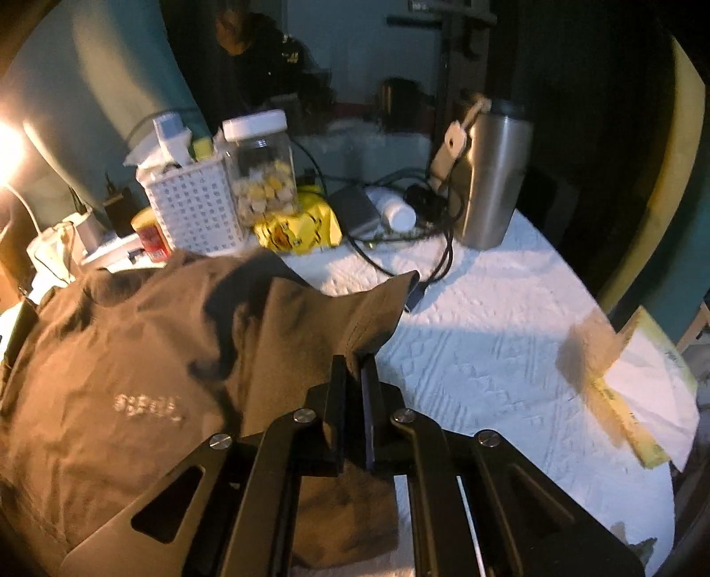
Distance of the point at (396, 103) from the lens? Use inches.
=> 14.0 inches
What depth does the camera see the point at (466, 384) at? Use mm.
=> 172 millimetres
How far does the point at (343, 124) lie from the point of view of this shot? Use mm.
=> 372 millimetres
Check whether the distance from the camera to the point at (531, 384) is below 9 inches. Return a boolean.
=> true
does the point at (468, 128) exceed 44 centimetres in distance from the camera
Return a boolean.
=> false
